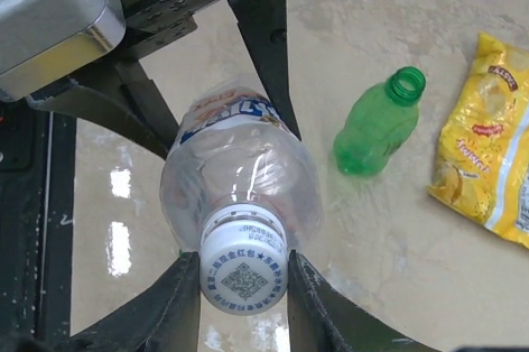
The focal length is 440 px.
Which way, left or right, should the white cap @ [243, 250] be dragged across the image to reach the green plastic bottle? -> Right
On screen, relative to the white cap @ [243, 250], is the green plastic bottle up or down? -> Up
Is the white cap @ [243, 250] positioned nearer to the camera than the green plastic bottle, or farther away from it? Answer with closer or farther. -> Closer
